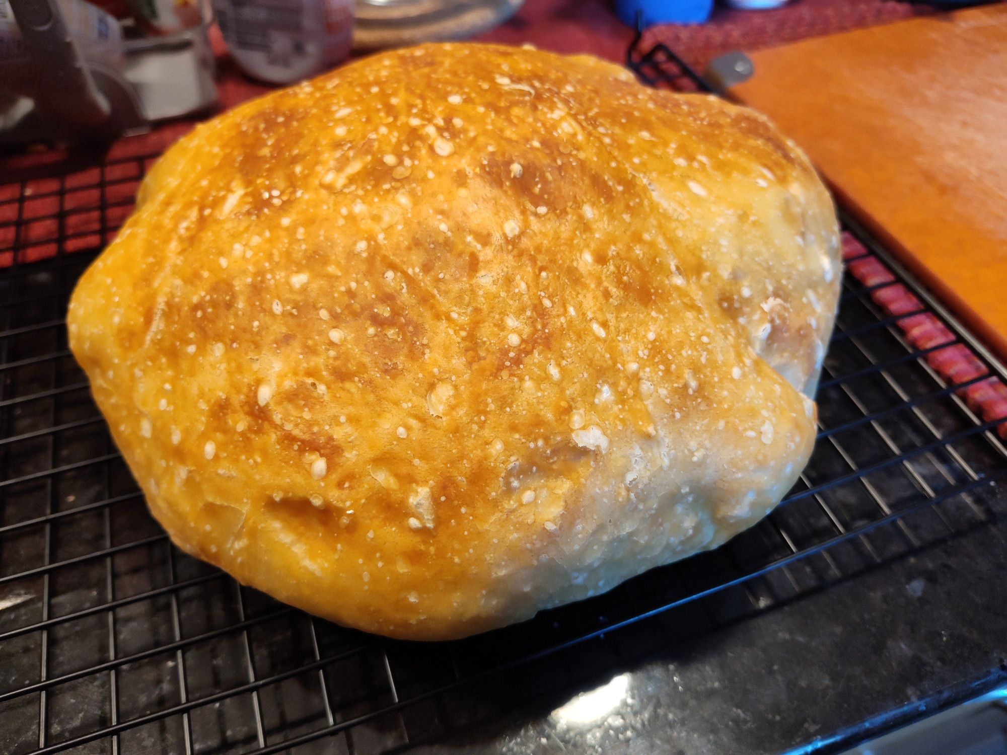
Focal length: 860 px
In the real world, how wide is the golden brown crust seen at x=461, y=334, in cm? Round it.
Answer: 22 cm
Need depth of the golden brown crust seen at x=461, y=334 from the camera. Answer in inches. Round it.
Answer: 10 in
